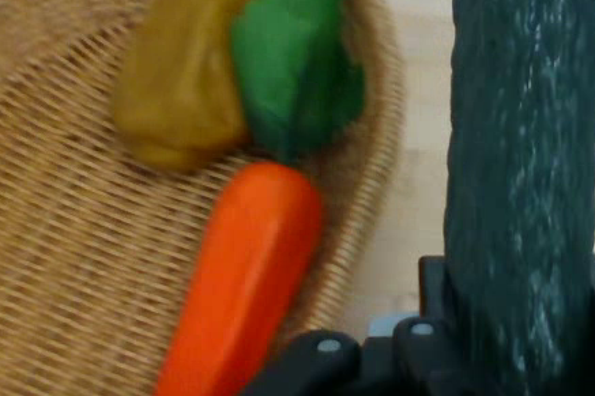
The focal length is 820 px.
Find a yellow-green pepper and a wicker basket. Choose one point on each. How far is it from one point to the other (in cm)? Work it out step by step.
Yellow-green pepper: at (183, 75), depth ≈ 33.6 cm
Wicker basket: at (37, 289), depth ≈ 36.9 cm
Gap across the image ≈ 11.6 cm
Depth gap = 36.9 − 33.6 = 3.3 cm
Total distance = √(gap across the image² + depth gap²) = √(11.6² + 3.3²) = 12.1 cm
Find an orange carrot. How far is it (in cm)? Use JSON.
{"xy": [234, 289], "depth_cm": 32.1}
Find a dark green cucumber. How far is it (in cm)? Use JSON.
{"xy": [527, 125], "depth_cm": 15.7}
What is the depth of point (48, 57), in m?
0.409
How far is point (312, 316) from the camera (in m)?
0.285
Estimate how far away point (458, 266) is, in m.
0.168
